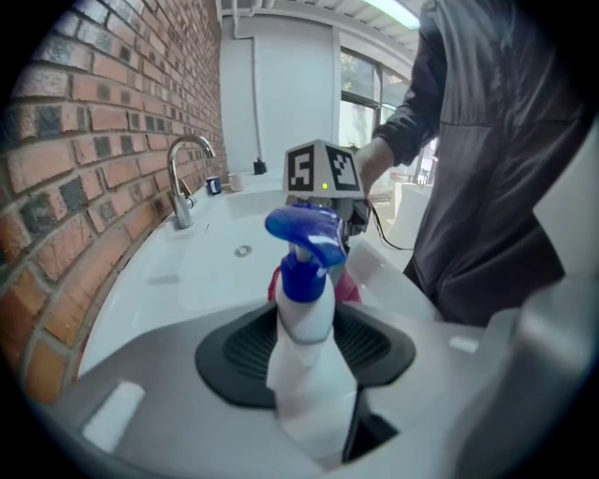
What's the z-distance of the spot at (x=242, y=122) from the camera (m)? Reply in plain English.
Maybe 1.17 metres.
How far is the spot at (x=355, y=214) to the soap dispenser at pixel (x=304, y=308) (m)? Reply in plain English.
I'd say 0.13 metres.
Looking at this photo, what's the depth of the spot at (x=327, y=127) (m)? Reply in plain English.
1.46 metres or so.
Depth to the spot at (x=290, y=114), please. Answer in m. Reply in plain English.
1.26 metres or so.
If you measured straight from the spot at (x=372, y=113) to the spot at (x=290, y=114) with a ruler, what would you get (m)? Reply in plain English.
About 1.56 metres, straight-line.
